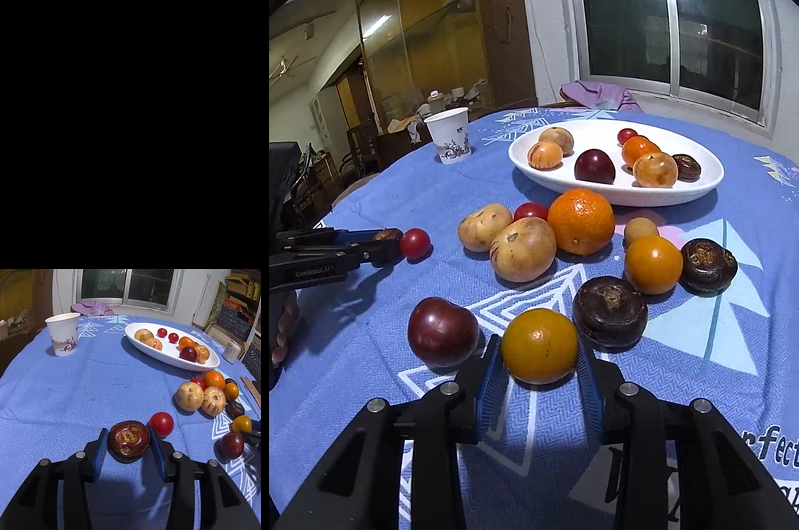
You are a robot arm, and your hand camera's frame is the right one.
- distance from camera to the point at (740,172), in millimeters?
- 276 mm
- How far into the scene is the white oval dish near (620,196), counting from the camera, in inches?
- 7.2 in
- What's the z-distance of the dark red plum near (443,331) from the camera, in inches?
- 4.6 in
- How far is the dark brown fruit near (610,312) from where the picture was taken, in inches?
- 4.8 in
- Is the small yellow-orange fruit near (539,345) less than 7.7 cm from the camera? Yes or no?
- no
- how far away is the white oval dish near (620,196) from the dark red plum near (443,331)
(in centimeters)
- 15.8 cm
